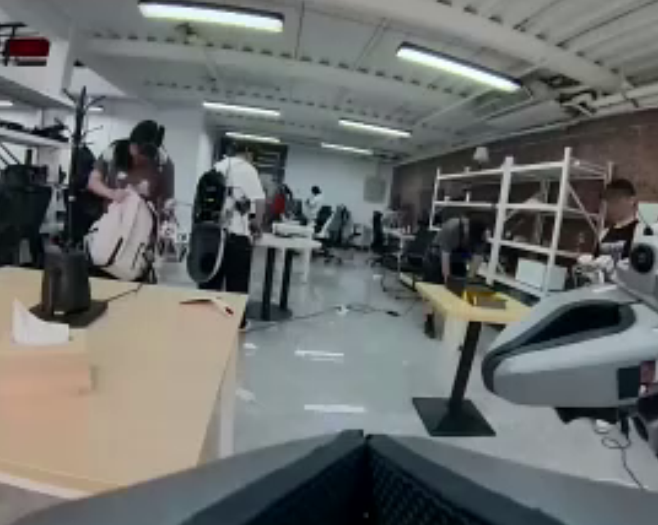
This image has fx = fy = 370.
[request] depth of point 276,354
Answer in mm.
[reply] 2717
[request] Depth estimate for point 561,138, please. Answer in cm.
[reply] 378.2
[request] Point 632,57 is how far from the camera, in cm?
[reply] 244.3
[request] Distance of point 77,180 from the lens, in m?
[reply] 2.309
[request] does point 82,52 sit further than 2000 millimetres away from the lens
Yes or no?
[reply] yes
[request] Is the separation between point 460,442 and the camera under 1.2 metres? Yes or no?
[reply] no
